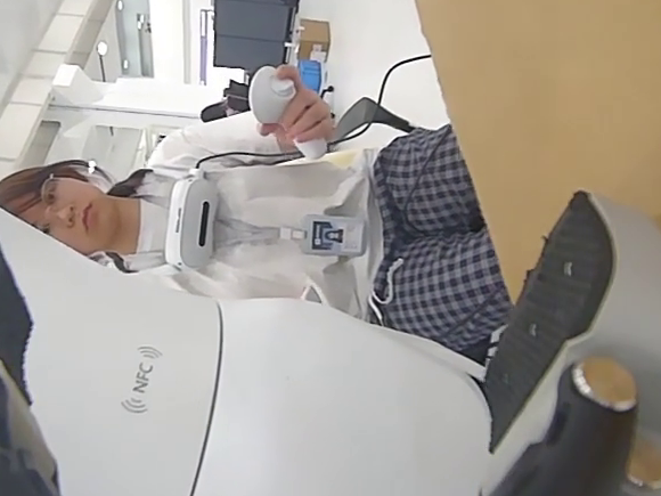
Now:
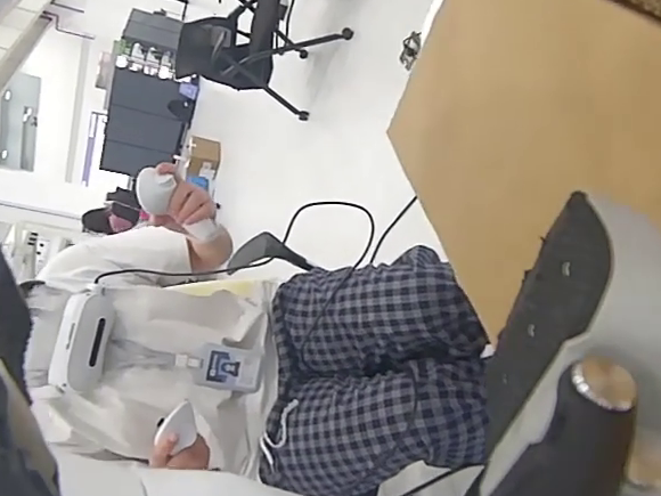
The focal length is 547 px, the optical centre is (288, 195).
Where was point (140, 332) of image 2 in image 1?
[243, 211]
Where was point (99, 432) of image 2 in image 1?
[219, 303]
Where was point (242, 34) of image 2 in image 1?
out of view
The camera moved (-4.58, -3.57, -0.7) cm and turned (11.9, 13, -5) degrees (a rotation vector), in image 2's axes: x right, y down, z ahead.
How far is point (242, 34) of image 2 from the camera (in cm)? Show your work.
Match in image 1: out of view, so can't triangulate
Depth by eye ≈ 280.4 cm
